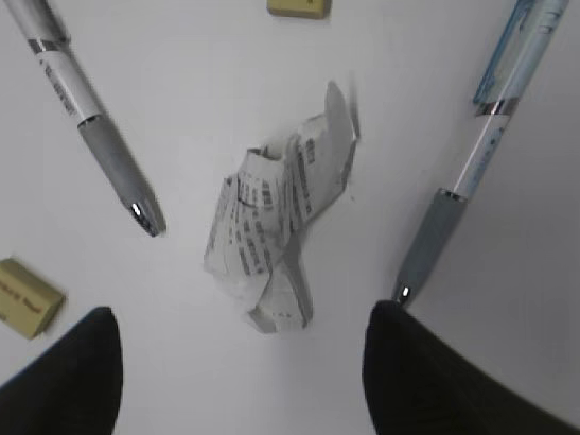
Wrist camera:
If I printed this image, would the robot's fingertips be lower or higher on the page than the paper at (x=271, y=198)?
The robot's fingertips are lower in the image.
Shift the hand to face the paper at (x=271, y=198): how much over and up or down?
You'd go 11 mm right and 12 mm up.
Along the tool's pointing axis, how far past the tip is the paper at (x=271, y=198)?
64 mm more.
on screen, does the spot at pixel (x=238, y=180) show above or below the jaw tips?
In the image, the spot at pixel (x=238, y=180) is above the jaw tips.
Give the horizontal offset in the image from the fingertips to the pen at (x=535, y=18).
104 mm right to line up with the pen at (x=535, y=18).
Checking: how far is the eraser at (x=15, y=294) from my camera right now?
It's roughly 226 mm from the lens.
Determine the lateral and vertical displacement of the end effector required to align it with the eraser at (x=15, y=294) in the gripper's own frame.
The in-plane displacement from the gripper axis to the eraser at (x=15, y=294) amounts to 97 mm left and 44 mm down.
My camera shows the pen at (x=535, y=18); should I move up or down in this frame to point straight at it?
Move up in the image.
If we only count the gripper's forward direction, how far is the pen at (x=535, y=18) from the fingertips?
That'd be 96 mm.
